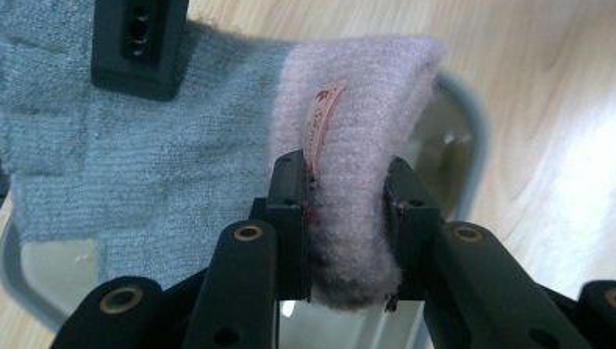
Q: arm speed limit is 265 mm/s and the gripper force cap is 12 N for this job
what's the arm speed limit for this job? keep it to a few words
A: 265 mm/s
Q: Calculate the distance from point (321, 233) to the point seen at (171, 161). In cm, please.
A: 7.1 cm
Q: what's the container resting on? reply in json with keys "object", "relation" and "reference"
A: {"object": "container", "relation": "on", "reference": "light wood-look surface"}
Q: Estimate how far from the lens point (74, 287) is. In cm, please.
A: 23.6 cm
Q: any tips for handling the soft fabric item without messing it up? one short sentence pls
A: grip it gently over a thick fold and lift slowly so the fabric doesn't snag or stretch.
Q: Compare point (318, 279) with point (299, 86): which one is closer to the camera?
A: Point (318, 279)
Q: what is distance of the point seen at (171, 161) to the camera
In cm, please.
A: 12.8 cm
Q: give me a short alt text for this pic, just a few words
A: robot gripper pinching fuzzy two-tone fabric
